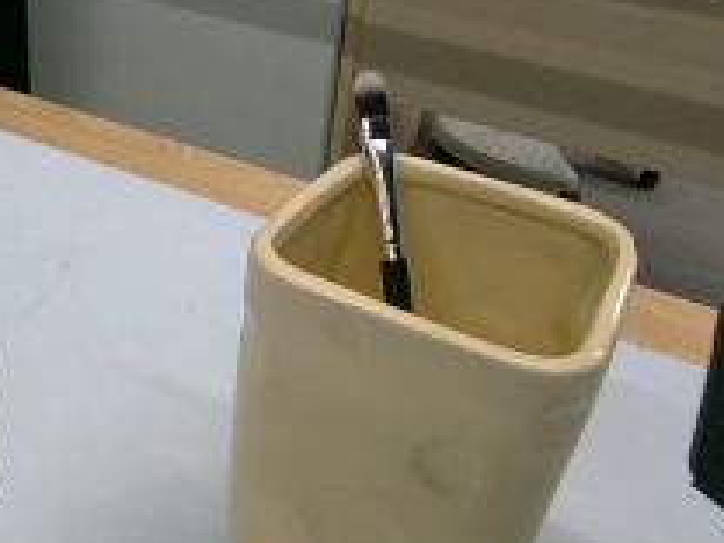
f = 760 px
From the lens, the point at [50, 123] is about 0.523 m away.
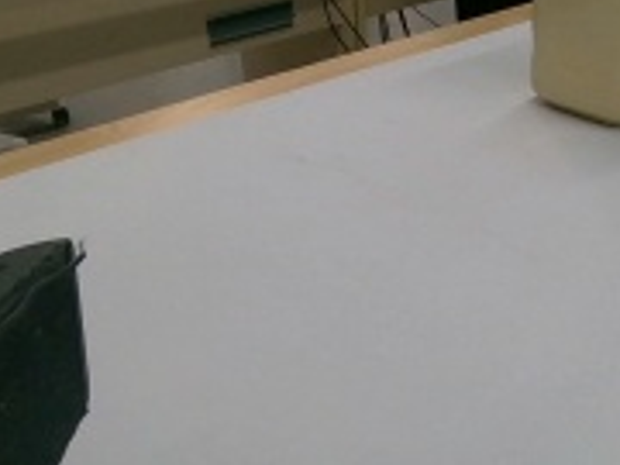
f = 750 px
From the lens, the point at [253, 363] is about 0.265 m away.
